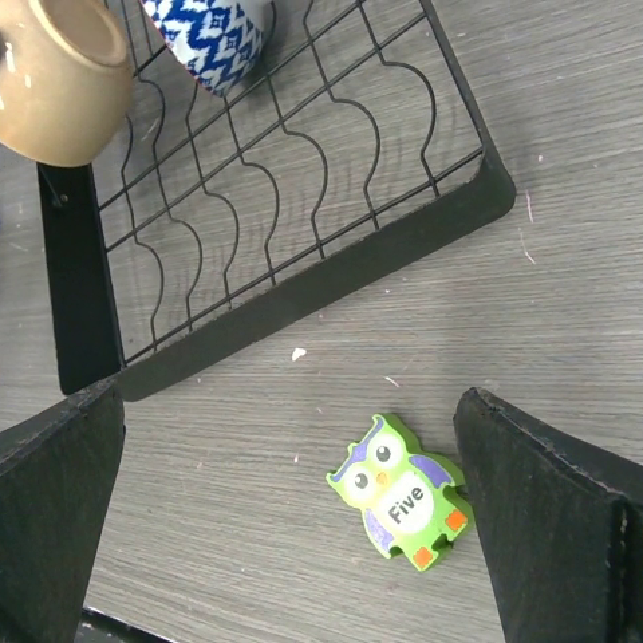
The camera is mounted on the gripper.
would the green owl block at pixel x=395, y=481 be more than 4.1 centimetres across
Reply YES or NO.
YES.

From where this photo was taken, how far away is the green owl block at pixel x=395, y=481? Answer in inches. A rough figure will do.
I'd say 11 inches.

